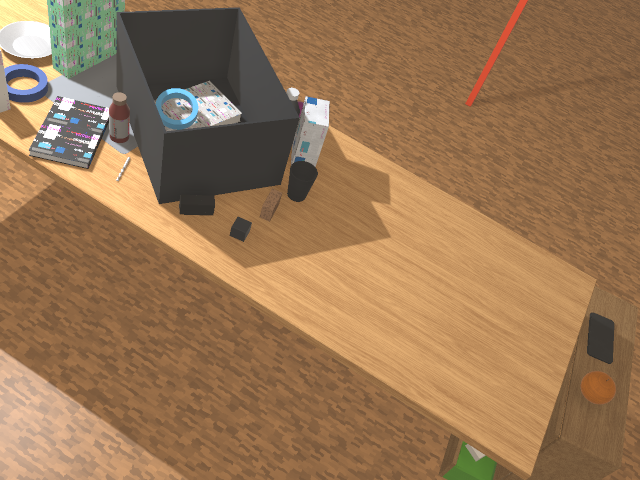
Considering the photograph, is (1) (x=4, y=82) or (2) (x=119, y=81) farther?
(2) (x=119, y=81)

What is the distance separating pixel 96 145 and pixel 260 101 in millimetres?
400

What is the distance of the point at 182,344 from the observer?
2.217 meters

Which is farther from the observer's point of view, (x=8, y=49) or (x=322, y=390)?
(x=322, y=390)

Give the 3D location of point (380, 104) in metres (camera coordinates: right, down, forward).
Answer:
(0.296, -0.662, 3.247)

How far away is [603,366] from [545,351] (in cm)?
39.0

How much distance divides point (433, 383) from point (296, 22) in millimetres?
2589

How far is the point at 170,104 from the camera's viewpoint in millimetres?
1656

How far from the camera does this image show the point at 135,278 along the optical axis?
7.640 ft

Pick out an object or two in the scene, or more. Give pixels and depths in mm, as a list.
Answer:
- book [71,132]: 1541 mm

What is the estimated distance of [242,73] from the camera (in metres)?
1.702

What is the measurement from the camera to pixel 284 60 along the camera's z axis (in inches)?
129.11

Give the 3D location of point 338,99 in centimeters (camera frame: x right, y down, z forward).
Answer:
(8.9, -67.5, 319.4)

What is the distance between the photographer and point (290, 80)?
3.196 metres

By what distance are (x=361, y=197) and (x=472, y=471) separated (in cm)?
97.3

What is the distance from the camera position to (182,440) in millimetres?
2023

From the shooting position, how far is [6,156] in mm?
2519

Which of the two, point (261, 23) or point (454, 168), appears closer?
point (454, 168)
